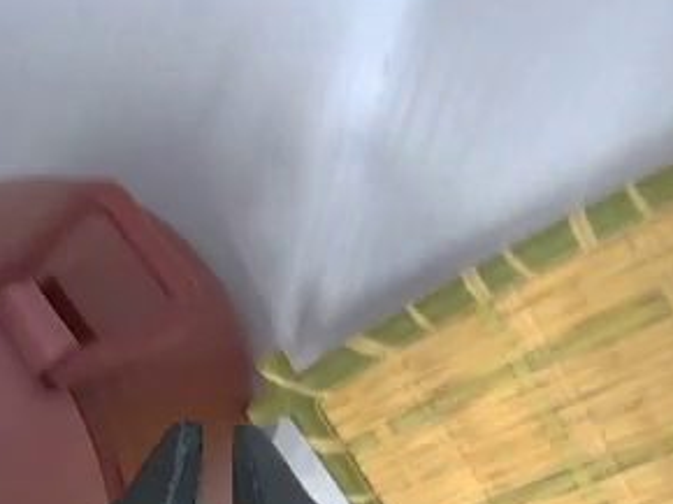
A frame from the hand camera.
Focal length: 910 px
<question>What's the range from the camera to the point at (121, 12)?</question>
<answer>Approximately 27.7 centimetres.</answer>
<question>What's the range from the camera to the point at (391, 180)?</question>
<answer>Approximately 25.9 centimetres.</answer>
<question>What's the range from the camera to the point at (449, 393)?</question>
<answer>Approximately 25.5 centimetres.</answer>
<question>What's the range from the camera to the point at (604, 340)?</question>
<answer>Approximately 24.2 centimetres.</answer>
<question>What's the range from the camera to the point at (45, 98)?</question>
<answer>Approximately 29.2 centimetres.</answer>
